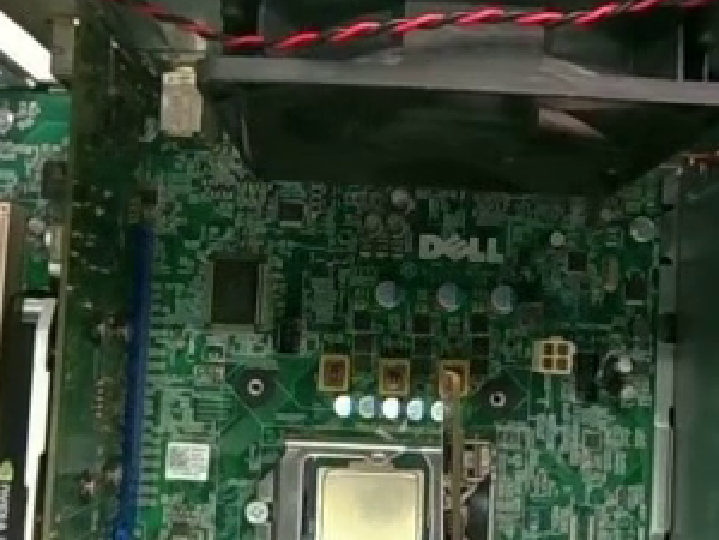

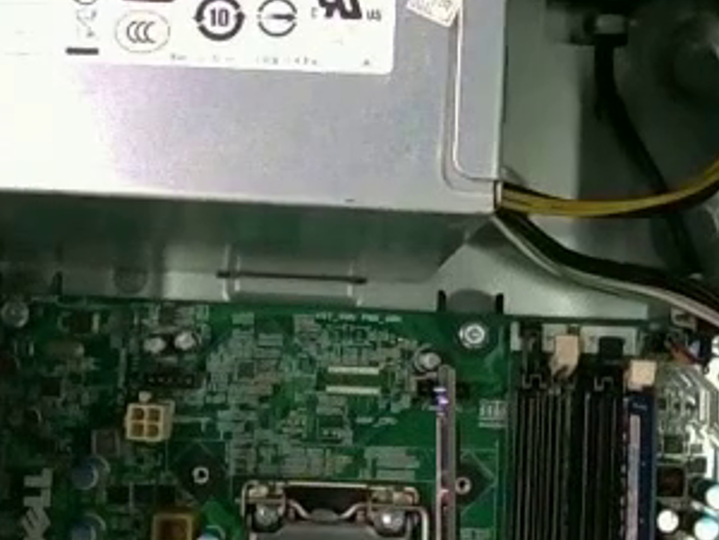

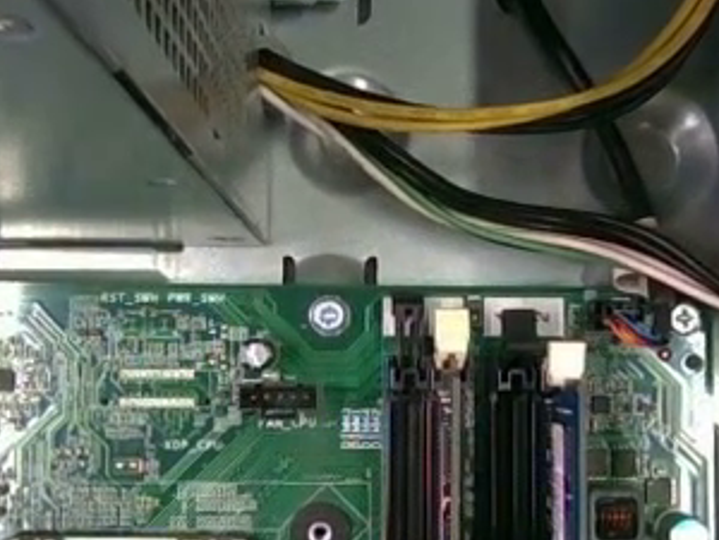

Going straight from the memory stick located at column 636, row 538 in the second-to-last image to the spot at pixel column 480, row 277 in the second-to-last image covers 87 mm.
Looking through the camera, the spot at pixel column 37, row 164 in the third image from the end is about 300 mm away.
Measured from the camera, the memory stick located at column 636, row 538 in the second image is 249 mm away.
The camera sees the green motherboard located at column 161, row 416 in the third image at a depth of 192 mm.
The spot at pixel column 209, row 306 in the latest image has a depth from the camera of 194 mm.
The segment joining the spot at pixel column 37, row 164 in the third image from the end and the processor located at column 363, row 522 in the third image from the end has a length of 149 mm.
